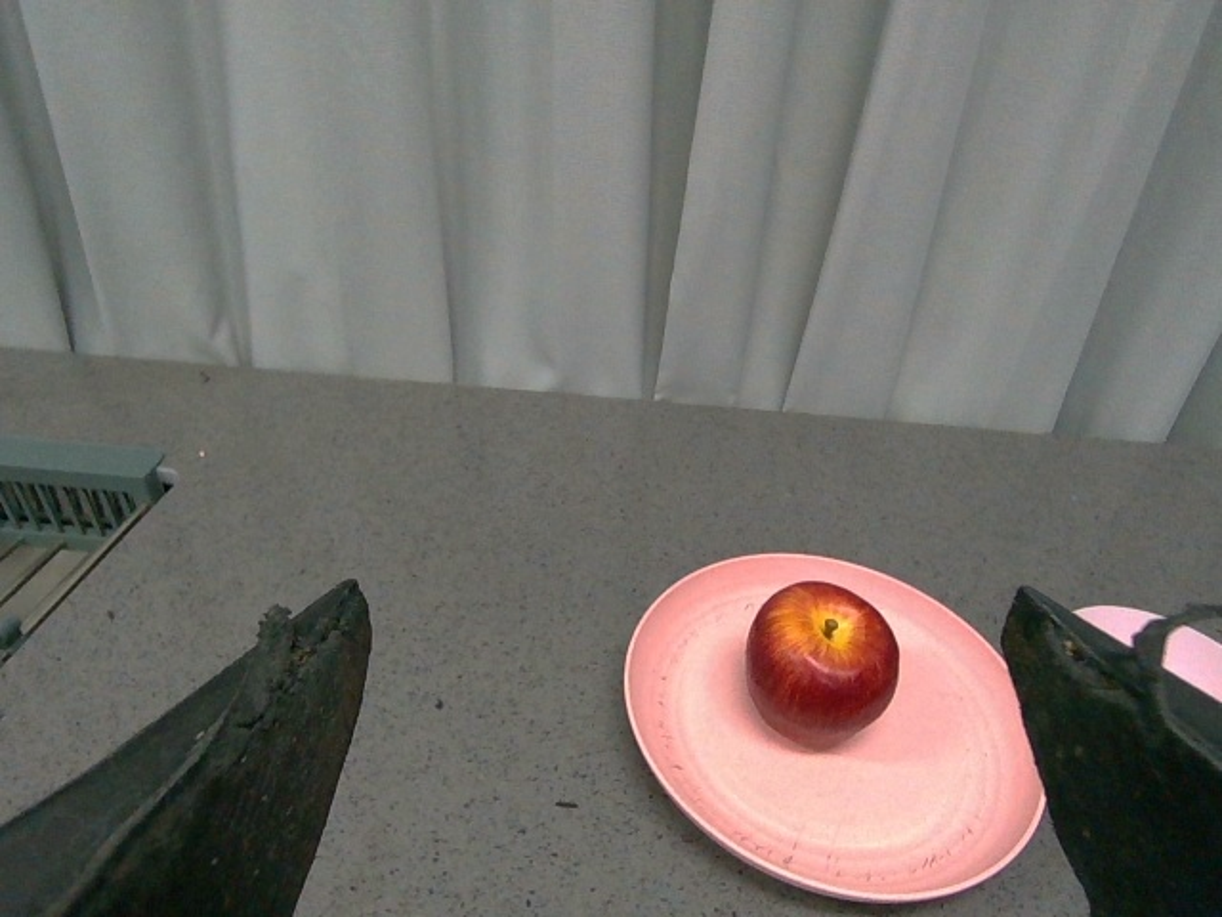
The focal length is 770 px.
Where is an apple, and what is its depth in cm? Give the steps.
Pixel: (821, 644)
Edges: (785, 589), (856, 733)
Apparent size = √((856 - 785)² + (733 - 589)²) = 161 px
Physical size ≈ 7.9 cm
Depth = focal length × physical size / apparent size = 770 × 7.9 / 161 = 37.8 cm
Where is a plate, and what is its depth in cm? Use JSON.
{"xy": [913, 810], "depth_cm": 38.6}
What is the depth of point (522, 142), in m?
0.633
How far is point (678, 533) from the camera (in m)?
0.576
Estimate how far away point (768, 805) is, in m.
0.384
